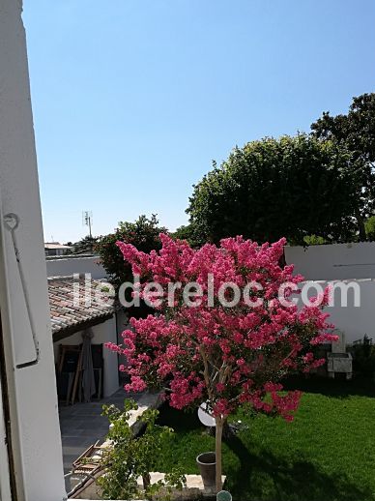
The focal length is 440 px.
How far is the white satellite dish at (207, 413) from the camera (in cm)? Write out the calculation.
Edge pixels: (202, 403), (214, 427)
True size ≈ 25.4 cm
Apparent size = √((214 - 202)² + (427 - 403)²) = 27 px
Distance from the camera = focal length · true size / apparent size = 440 · 25.4 / 27 = 413.9 cm
